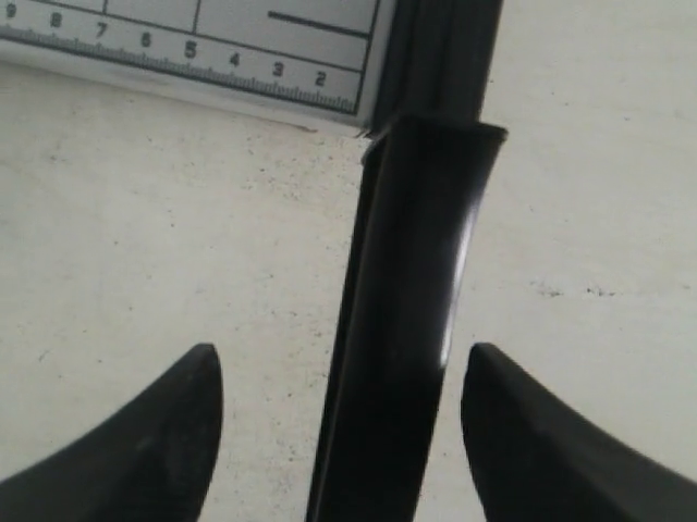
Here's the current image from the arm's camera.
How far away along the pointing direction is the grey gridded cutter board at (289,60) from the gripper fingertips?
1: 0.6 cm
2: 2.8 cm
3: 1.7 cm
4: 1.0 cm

2: 2.8 cm

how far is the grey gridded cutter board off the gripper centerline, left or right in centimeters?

left by 1.2 cm

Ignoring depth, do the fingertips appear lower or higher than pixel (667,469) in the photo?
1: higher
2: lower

1: higher

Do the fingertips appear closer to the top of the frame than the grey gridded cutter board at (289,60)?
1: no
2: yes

1: no

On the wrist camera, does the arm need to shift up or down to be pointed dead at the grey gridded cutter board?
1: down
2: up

2: up

